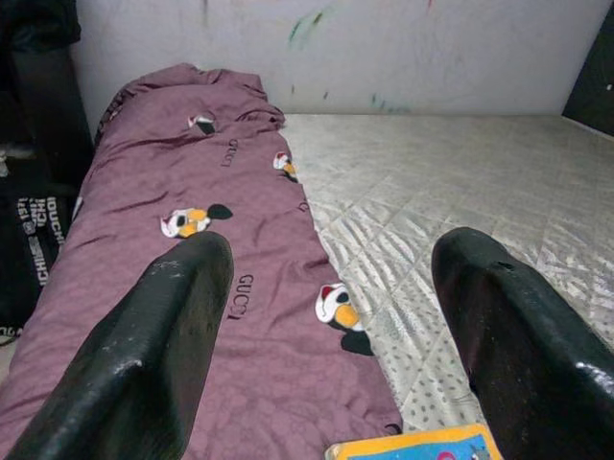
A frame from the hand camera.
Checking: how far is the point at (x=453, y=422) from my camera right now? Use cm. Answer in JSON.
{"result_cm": 46.1}
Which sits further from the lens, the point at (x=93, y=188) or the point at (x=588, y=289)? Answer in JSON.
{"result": "point at (x=93, y=188)"}
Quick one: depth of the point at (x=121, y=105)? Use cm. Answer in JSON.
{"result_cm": 113.2}
